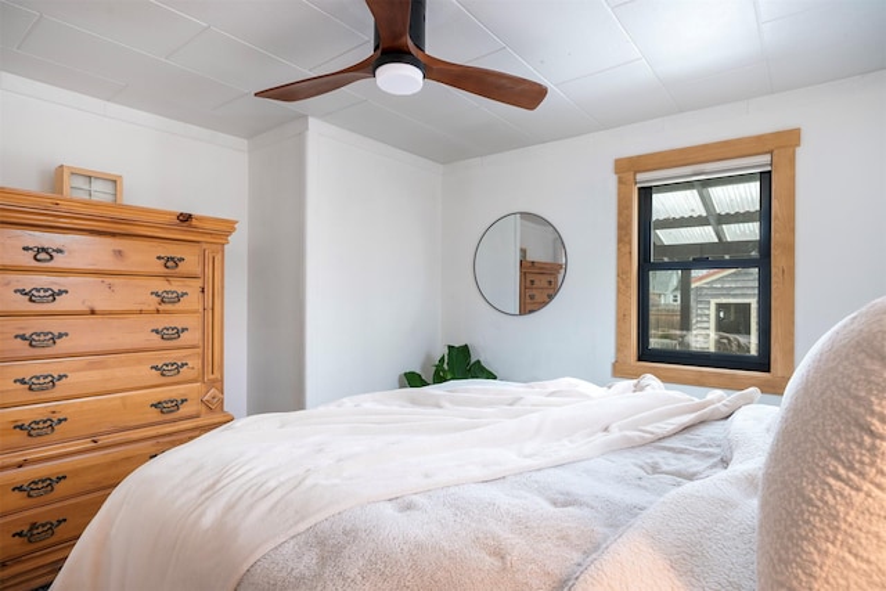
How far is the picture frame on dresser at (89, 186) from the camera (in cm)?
238.8
